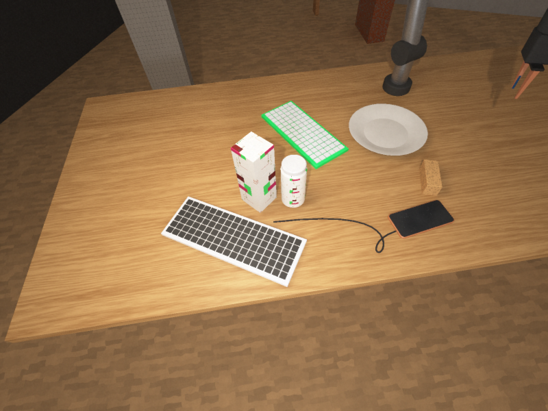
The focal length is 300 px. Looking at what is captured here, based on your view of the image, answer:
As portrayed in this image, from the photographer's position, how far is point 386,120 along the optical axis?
1.01m

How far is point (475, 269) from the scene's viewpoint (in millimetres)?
1610

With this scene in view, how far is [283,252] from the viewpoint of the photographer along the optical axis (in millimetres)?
734

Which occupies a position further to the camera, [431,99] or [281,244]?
[431,99]

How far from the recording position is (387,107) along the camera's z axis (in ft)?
3.36

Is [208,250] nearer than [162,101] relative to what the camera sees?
Yes

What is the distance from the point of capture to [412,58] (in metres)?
0.98

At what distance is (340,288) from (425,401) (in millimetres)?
996

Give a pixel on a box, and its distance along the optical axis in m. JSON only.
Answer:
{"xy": [255, 170], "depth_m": 0.683}

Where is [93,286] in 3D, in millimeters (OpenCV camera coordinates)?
(-435, 196, 721)

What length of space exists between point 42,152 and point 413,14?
100.73 inches

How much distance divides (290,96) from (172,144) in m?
0.46

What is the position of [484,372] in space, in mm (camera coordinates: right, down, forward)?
(942, 749, 1338)

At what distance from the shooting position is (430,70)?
3.835ft

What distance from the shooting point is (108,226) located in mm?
817

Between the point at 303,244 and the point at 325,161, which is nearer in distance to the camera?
the point at 303,244

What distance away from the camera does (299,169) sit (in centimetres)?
71.0

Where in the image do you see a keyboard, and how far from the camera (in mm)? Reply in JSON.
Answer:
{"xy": [236, 240], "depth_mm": 759}

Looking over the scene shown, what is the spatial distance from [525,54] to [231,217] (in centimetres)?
80.2
